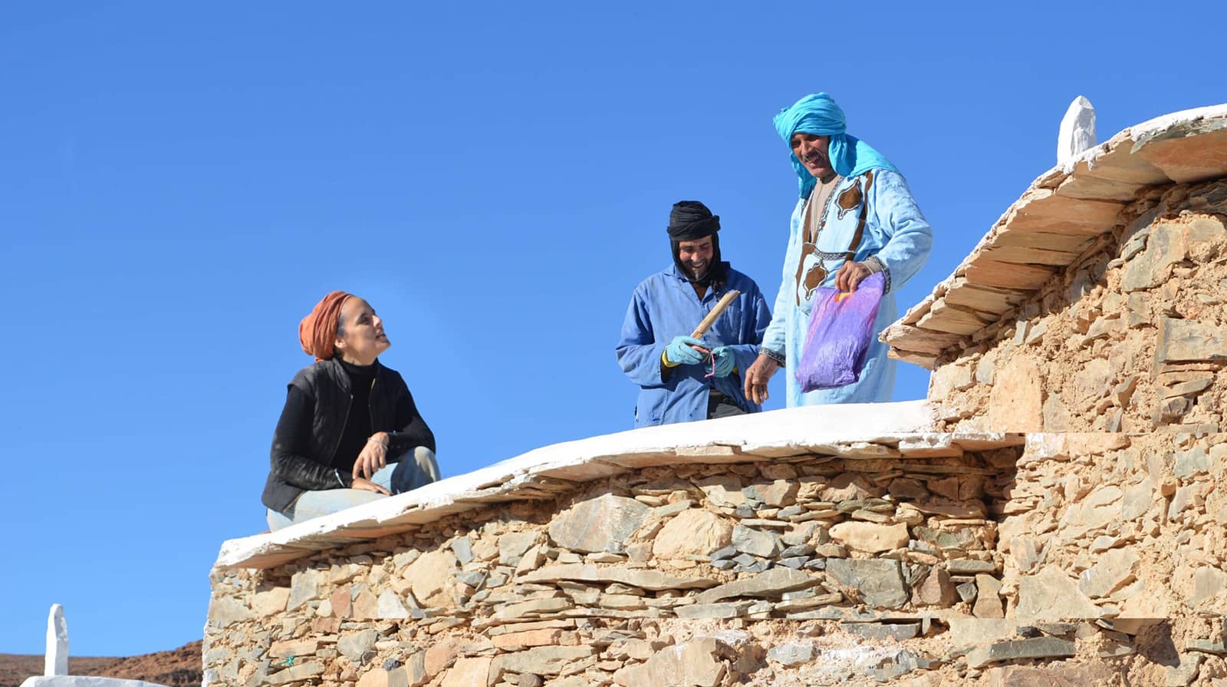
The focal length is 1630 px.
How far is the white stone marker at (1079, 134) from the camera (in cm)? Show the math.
Opposite edges: (1077, 96), (1077, 156)
True size parallel to the image plane ≈ 24.5 cm
Size in pixels = 156 − 96 = 60 px
Depth = focal length × true size ÷ size in pixels = 1630 × 24.5 ÷ 60 = 665.6 cm
